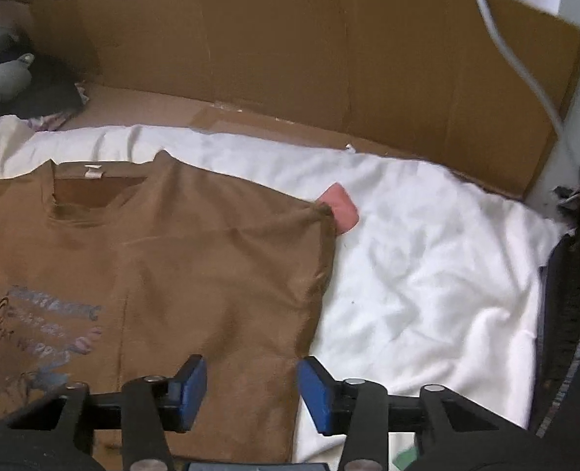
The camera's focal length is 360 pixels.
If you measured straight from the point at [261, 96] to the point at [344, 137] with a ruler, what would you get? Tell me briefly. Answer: 0.132 m
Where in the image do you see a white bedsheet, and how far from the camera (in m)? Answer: [425, 259], 0.309 m
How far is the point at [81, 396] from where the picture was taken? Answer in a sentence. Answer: The camera is 0.076 m from the point at [81, 396].
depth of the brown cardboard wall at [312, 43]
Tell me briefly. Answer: Around 0.389 m.
